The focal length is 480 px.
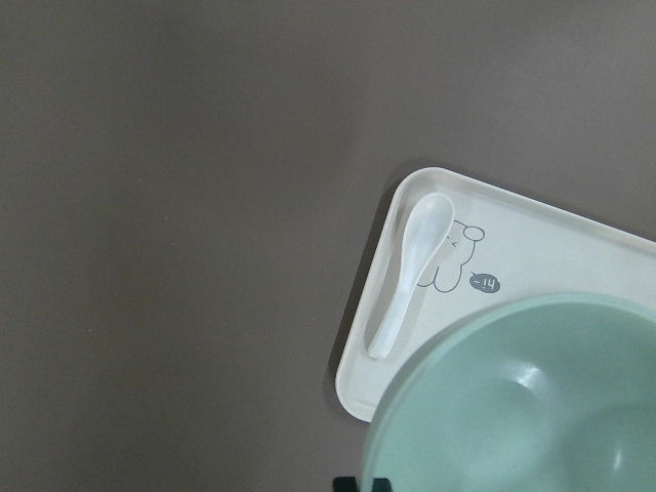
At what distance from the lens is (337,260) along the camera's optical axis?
0.399m

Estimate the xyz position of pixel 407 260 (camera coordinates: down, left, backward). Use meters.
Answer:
(0.010, -0.065, -0.393)

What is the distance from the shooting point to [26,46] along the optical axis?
0.360 metres

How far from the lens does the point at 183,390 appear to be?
0.393 meters

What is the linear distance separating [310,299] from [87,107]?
9.09 inches

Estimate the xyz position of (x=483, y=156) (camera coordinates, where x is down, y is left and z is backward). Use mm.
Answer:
(-79, -132, -406)

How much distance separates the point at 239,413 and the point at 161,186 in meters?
0.198

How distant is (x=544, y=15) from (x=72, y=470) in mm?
546

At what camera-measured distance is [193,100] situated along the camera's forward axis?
0.376 m

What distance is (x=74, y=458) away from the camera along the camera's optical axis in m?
0.387

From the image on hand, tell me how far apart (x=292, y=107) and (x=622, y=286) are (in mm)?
332

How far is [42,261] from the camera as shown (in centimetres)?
37.3

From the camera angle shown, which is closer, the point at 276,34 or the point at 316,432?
the point at 276,34

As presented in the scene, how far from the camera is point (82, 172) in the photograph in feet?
1.218

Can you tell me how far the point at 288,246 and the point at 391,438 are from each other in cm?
22.9

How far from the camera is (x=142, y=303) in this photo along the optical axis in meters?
0.384

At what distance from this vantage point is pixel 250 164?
15.16 inches

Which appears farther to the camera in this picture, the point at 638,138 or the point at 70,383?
the point at 638,138

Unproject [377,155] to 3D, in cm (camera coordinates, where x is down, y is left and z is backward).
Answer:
(-7.8, -4.1, -39.6)

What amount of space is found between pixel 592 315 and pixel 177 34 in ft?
1.139

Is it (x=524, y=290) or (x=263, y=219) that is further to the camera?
(x=524, y=290)
